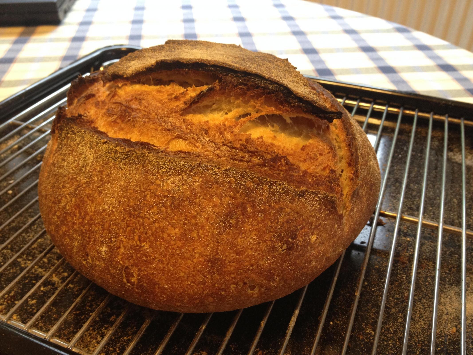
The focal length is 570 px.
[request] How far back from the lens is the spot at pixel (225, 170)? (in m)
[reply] 0.371 meters.
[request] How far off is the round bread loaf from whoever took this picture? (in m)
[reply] 0.368 meters.
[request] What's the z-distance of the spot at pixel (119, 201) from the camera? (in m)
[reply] 0.373 meters.
